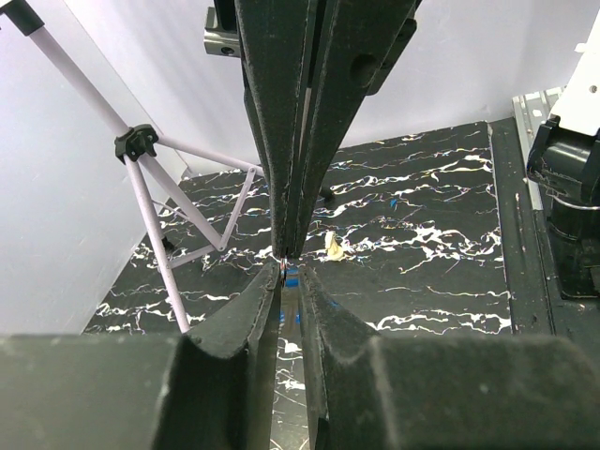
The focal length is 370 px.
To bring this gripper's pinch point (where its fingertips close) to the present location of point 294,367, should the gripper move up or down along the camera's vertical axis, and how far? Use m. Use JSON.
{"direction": "down", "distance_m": 0.156}

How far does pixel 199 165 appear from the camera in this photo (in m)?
0.94

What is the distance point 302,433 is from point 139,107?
0.76 metres

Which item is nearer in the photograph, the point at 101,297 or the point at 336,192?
the point at 336,192

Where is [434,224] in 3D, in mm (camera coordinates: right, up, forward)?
(200, 5, 518)

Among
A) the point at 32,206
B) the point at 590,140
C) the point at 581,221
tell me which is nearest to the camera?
the point at 590,140

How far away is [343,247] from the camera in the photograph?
21.97 inches

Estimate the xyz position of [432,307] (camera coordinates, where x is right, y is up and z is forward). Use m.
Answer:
(0.166, -0.094, 0.436)

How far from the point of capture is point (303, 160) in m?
0.12

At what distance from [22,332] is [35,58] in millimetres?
483

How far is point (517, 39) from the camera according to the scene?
1.777 feet

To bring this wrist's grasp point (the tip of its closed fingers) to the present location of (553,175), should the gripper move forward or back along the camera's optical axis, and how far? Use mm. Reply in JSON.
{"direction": "forward", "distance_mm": 207}

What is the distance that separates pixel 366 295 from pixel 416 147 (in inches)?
12.06

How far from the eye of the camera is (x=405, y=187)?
590 mm

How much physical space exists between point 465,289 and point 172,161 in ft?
2.46

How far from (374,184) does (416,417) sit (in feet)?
2.01

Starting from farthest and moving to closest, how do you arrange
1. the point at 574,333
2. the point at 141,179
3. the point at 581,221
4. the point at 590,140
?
the point at 141,179 > the point at 581,221 > the point at 574,333 > the point at 590,140

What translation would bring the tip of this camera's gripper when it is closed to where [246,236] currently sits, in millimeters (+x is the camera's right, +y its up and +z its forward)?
(-84, 2, 526)

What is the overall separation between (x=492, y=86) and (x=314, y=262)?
1.362 ft

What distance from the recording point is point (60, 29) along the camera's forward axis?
0.69m

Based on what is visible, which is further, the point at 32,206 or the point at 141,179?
the point at 32,206

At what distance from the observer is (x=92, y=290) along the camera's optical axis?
28.31 inches

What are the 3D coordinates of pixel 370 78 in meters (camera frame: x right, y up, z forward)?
(0.023, 0.044, 0.108)

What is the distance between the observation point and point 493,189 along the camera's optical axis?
51.5 centimetres

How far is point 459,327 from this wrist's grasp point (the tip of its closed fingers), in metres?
0.33

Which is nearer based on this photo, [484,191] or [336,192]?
[484,191]

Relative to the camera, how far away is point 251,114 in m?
0.16
